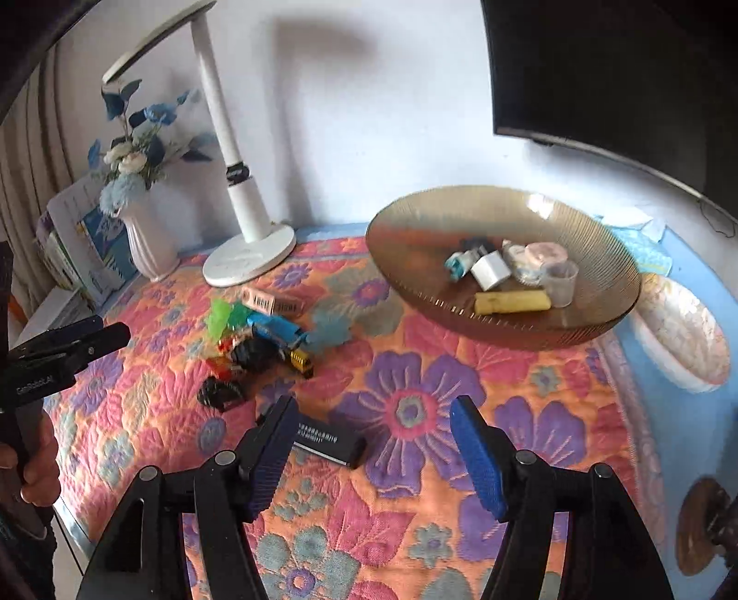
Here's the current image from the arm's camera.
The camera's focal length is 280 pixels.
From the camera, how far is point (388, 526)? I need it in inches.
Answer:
About 5.4 inches from the camera.
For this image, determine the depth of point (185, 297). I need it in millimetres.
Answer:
Roughly 354 millimetres from the viewpoint.
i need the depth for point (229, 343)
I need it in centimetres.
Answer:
The camera is 24.3 centimetres from point (229, 343).
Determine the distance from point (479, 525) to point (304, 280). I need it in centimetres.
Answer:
Just about 30.7 centimetres.
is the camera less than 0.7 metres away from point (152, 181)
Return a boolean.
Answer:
true
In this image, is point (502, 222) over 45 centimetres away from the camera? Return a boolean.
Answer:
false
